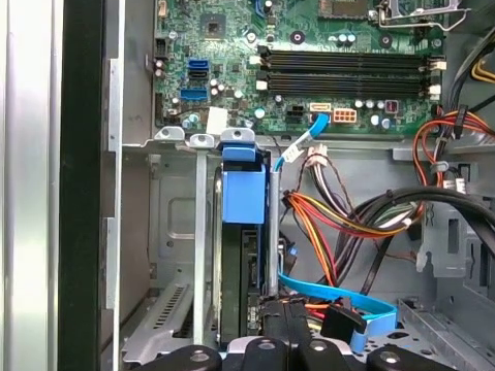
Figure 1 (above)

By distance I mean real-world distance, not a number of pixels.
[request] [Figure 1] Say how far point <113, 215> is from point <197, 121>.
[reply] ~16 centimeters
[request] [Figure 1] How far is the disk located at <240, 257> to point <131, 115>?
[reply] ~14 centimeters
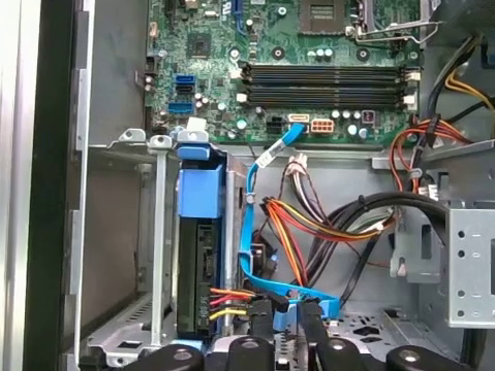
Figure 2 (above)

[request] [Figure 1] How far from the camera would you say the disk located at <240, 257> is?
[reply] ~21 centimeters
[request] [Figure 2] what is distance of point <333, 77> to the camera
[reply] ~35 centimeters
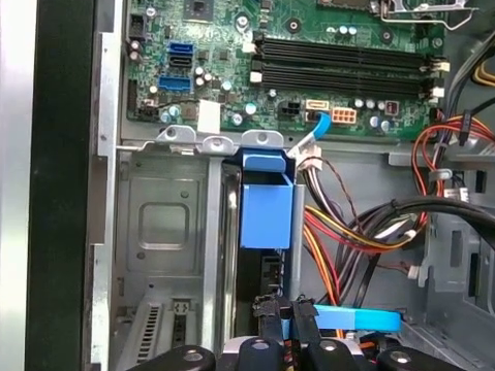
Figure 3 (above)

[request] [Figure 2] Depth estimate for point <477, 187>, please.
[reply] ~25 centimeters
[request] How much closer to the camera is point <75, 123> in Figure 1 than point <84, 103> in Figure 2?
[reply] 3 centimeters
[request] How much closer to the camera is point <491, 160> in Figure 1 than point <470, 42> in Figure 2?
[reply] 6 centimeters
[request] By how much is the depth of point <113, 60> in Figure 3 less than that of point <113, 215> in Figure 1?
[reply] 5 centimeters
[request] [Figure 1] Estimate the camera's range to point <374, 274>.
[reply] ~35 centimeters
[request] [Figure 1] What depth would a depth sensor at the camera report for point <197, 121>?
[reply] ~34 centimeters
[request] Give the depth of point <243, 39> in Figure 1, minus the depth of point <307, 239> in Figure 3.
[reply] 8 centimeters
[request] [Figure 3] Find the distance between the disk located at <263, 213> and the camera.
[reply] ~17 centimeters
